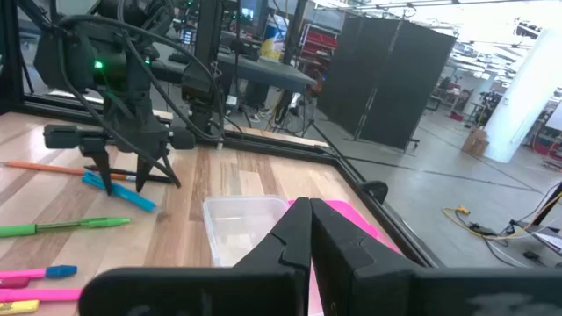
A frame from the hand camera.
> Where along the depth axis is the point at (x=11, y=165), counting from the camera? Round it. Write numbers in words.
Forty-one centimetres
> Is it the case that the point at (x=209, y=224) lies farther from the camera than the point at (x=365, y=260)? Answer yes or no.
Yes
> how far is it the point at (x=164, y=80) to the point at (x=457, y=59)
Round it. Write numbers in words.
Five hundred six centimetres
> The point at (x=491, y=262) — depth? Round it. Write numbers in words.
Two hundred twenty-two centimetres
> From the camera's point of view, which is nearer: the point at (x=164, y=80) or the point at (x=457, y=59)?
The point at (x=164, y=80)
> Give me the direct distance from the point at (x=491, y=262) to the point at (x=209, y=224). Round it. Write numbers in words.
Two hundred sixty-three centimetres
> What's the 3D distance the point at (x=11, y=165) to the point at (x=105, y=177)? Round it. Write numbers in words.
Fifteen centimetres
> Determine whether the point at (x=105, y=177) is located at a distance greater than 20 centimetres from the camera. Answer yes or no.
Yes
